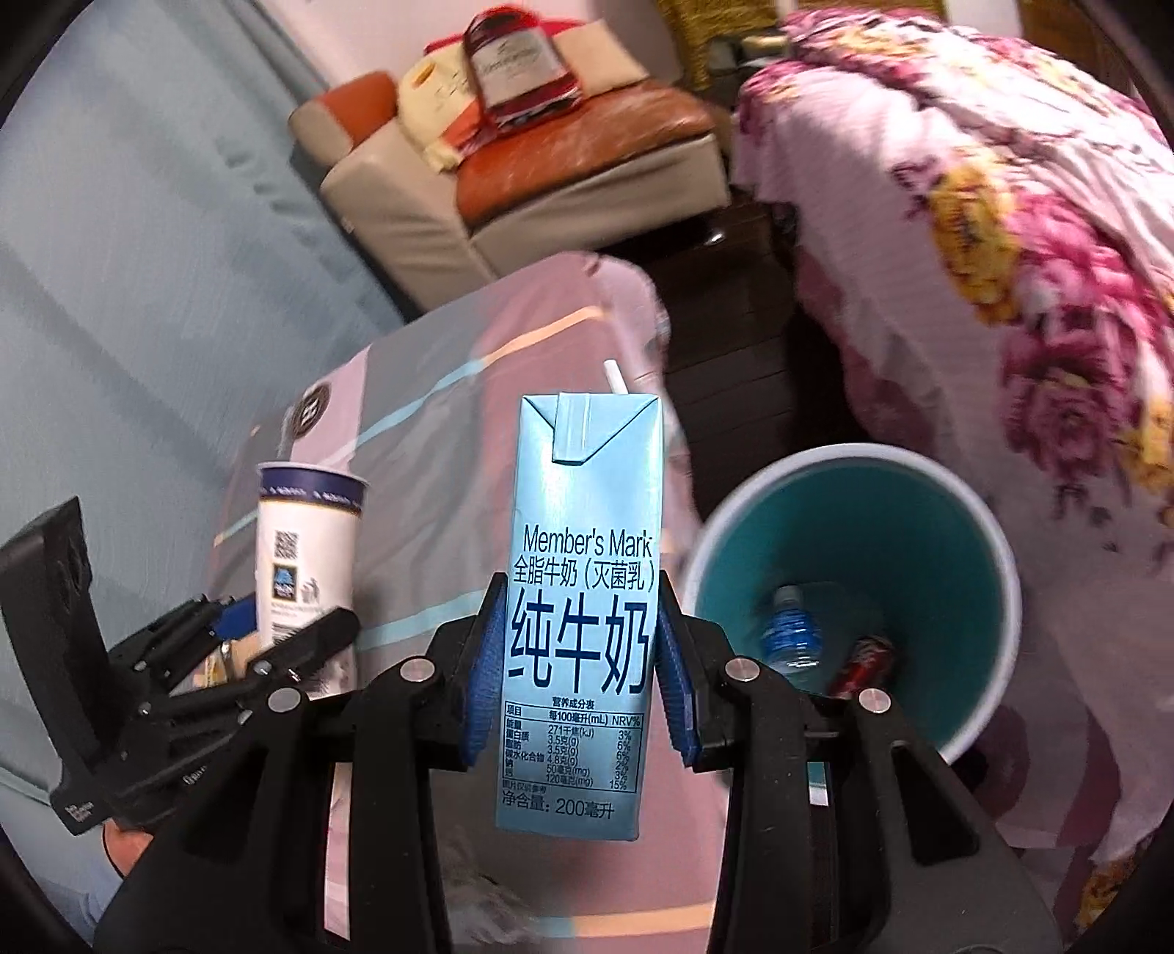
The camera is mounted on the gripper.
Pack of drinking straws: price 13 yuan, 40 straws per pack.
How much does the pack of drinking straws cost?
13 yuan
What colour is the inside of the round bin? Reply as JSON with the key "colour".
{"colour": "teal"}
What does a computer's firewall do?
Filters network traffic
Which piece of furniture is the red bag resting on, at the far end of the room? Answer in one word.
Sofa
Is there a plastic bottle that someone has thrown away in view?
Yes, there is.
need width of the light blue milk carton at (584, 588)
It's about 3.6 centimetres across.
